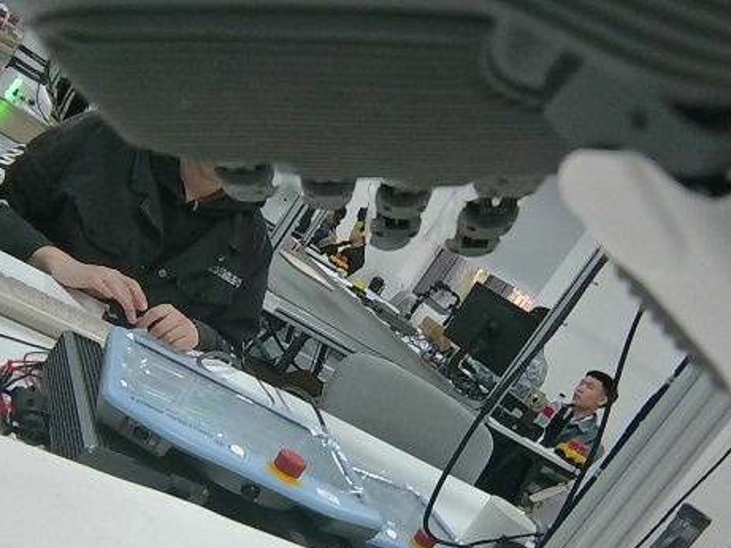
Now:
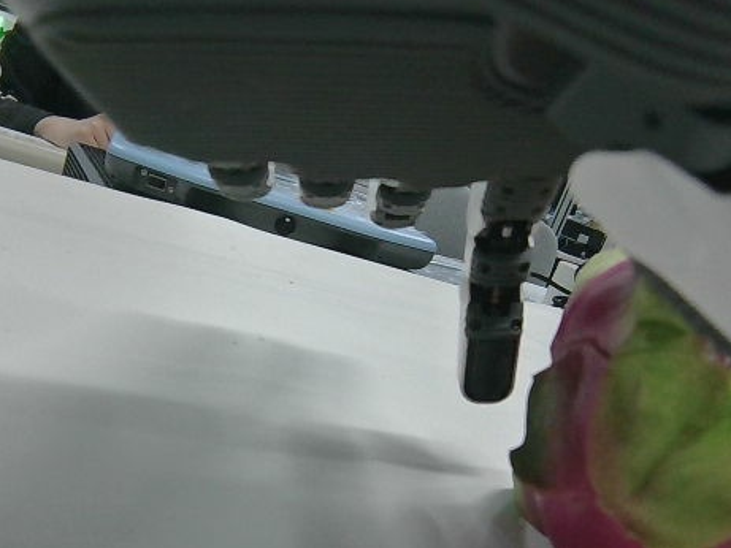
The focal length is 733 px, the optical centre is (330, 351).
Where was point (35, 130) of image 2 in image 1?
[34, 257]
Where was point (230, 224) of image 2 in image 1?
[201, 516]
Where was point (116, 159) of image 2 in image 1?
[109, 404]
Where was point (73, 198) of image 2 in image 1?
[65, 509]
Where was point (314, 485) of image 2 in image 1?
out of view
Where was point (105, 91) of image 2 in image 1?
on the gripper
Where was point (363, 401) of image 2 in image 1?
out of view
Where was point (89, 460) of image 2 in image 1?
out of view
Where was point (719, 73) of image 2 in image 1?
on the gripper
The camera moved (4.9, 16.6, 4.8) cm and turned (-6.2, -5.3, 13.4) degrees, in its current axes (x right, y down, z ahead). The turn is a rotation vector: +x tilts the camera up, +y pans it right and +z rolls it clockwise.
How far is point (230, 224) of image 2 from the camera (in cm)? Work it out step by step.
Same point in image 1: (201, 516)
Lens distortion: small
Corrected for the turn = (201, 516) rotated by (6.2, 5.3, -13.4) degrees = (303, 451)
Shift in y = 451 - 224 = 227 px
Pixels from centre = 451 - 351 = 100 px
Depth = (focal length * move down - pixels from centre * move ahead) / shift = (733 * 16.6 - 100 * 4.8) / 227 = (12167.8 - 480) / 227 = 11687.8 / 227 = 51.5 cm
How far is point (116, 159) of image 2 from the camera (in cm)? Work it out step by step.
Same point in image 1: (109, 404)
Lens distortion: small
Corrected for the turn = (109, 404) rotated by (6.2, 5.3, -13.4) degrees = (190, 366)
Shift in y = 366 - 159 = 207 px
Pixels from centre = 366 - 351 = 15 px
Depth = (focal length * move down - pixels from centre * move ahead) / shift = (733 * 16.6 - 15 * 4.8) / 207 = (12167.8 - 72) / 207 = 12095.8 / 207 = 58.4 cm
